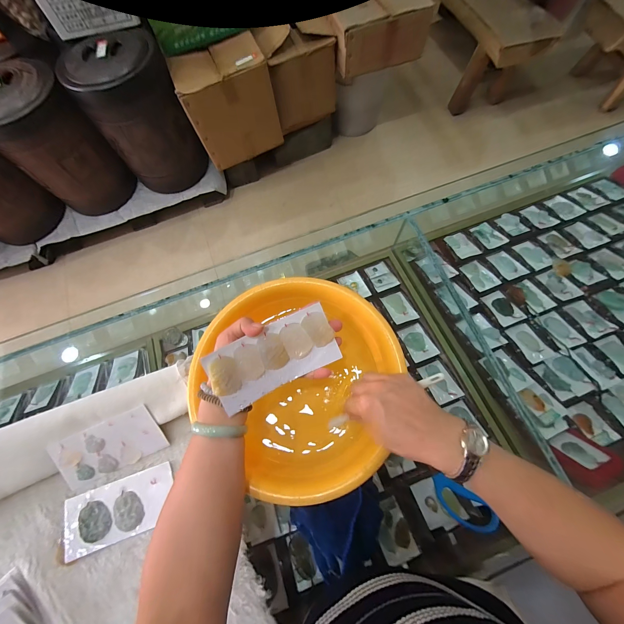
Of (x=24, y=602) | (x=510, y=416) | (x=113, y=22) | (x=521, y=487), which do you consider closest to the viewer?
(x=521, y=487)

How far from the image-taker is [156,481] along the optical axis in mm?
414

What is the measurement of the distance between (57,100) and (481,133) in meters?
2.182

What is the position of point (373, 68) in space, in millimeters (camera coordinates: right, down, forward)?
(290, -1141, 1303)

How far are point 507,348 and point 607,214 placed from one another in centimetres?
45.6

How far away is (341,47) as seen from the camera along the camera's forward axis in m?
1.192

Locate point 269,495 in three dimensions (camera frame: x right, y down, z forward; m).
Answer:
(-0.051, 0.221, 0.335)

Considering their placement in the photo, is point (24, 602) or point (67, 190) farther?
point (67, 190)

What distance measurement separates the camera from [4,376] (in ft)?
2.000

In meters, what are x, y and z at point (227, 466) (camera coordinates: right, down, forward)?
(-0.092, 0.168, 0.302)

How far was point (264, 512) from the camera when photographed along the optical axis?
0.466 meters

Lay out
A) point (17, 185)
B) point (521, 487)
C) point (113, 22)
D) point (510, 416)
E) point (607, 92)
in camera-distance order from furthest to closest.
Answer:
1. point (607, 92)
2. point (17, 185)
3. point (113, 22)
4. point (510, 416)
5. point (521, 487)

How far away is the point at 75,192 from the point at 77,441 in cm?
147.6

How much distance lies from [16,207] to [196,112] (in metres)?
0.981

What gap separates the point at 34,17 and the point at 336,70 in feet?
4.173

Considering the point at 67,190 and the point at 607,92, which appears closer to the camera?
the point at 67,190

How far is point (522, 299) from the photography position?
0.578 m

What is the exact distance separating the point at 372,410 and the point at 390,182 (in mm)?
1552

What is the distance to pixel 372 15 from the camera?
1.132m

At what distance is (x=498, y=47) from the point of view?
4.444ft

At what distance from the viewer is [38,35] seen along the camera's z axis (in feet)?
3.878

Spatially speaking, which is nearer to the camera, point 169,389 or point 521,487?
point 521,487

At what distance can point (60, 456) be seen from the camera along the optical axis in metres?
0.400
